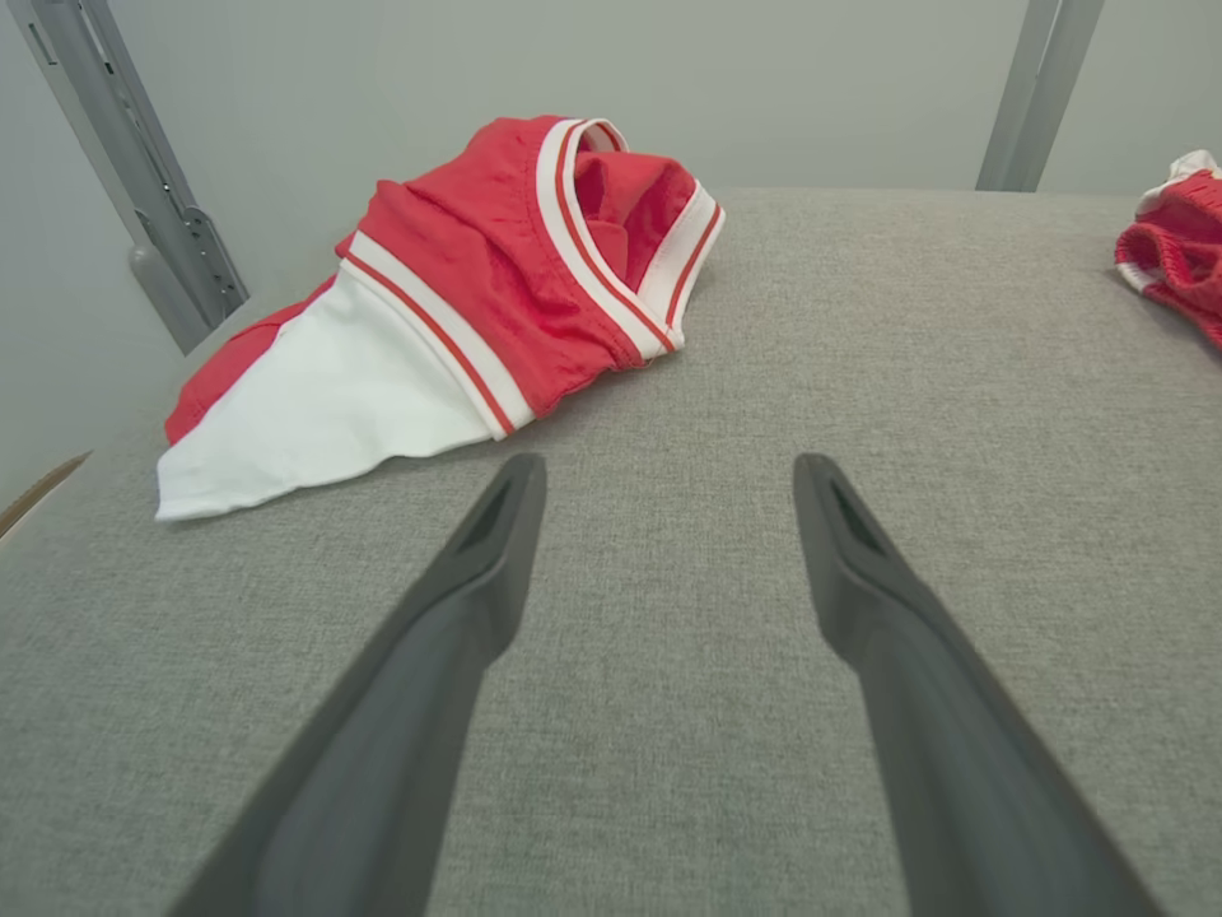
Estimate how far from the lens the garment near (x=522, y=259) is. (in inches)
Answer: about 10 in
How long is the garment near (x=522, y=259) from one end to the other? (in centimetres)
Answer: about 24 cm
